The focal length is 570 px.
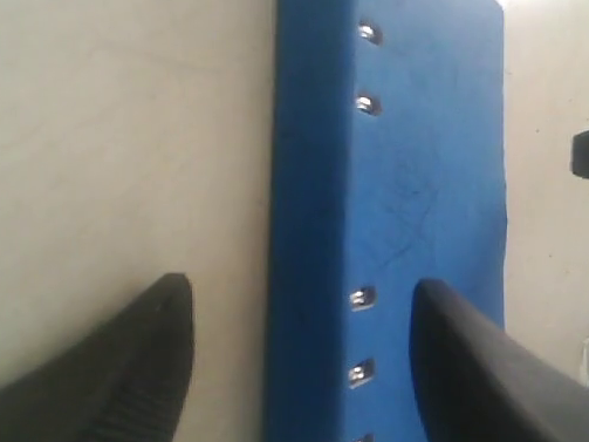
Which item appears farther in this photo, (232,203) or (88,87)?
(232,203)

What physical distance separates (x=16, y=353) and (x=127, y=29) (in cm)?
6.6

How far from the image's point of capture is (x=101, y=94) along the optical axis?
116 millimetres

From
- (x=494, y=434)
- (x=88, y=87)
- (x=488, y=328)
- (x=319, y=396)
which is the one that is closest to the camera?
(x=494, y=434)

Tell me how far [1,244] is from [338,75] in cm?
8.4

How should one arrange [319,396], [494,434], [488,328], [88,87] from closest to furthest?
[494,434], [488,328], [88,87], [319,396]

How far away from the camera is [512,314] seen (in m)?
0.313

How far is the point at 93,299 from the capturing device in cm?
11.6

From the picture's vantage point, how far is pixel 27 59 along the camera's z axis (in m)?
0.106

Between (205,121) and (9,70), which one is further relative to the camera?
(205,121)

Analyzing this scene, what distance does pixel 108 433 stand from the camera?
7.3 centimetres

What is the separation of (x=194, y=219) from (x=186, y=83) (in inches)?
1.23

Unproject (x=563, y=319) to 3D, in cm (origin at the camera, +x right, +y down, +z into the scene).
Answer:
(18.4, 6.7, 39.3)

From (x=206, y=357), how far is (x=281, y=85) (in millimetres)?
71

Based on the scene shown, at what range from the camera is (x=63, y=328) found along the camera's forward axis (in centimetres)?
11.2

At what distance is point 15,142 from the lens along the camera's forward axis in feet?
0.343

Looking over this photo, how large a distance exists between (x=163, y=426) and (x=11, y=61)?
68mm

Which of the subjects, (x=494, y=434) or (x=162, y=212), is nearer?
(x=494, y=434)

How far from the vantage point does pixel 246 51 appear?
0.145 meters

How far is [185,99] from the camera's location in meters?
0.131

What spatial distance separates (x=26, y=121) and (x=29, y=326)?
0.037 metres

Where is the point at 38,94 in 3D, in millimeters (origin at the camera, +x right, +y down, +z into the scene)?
(-47, -23, 107)

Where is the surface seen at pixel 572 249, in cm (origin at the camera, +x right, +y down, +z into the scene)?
(19.4, 2.0, 40.0)
